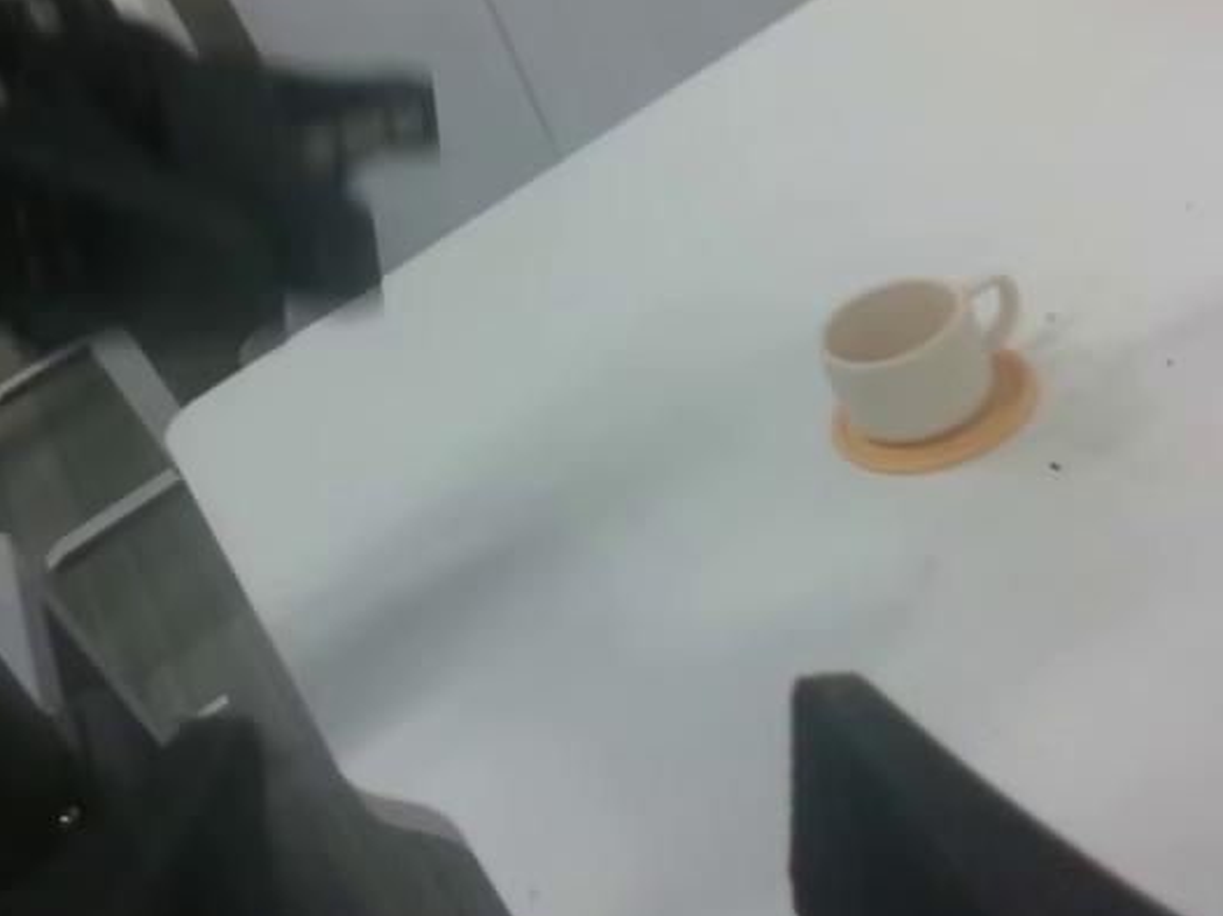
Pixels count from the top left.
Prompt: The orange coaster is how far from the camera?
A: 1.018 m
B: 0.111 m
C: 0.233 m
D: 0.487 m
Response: D

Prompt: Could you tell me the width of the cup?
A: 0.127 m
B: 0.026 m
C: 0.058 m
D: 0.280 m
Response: C

